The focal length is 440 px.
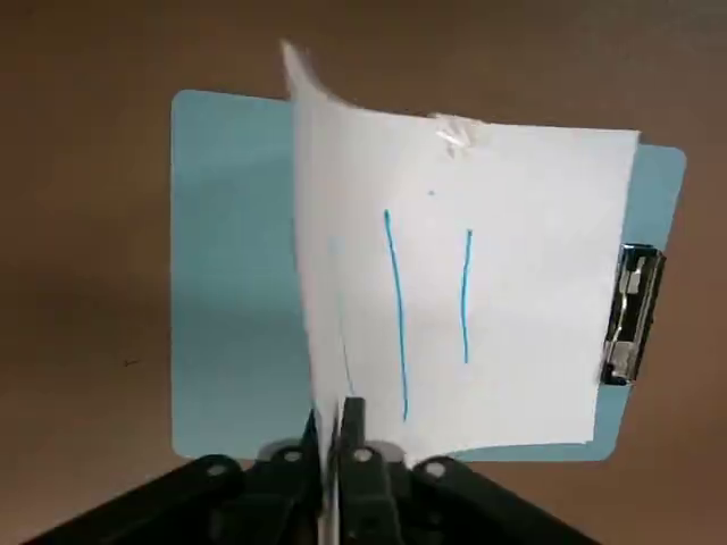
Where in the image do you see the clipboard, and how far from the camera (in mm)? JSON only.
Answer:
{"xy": [233, 285], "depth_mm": 261}

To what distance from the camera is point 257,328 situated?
10.57 inches

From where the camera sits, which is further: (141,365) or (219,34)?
(141,365)

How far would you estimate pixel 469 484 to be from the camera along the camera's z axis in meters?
0.097

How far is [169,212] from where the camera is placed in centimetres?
24.7

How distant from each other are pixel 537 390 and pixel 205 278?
0.229 metres

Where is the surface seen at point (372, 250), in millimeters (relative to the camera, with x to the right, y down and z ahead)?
(4, -17, 263)

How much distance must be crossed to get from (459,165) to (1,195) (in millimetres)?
252

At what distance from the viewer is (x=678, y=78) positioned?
0.864 ft

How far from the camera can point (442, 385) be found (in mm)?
291

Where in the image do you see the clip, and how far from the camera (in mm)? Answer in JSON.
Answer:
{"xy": [633, 312], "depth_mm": 295}

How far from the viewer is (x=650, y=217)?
0.924ft

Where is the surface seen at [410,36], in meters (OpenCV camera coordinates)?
(0.025, -0.133, 0.240)

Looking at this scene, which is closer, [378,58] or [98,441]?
[378,58]

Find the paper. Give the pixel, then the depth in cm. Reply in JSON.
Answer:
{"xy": [477, 285], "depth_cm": 27.6}

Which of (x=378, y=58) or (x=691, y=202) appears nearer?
(x=378, y=58)

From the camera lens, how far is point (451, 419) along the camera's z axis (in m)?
0.298

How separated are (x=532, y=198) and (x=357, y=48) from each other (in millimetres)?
134

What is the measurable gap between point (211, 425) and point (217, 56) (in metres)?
0.218

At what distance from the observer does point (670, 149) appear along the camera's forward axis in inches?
10.75
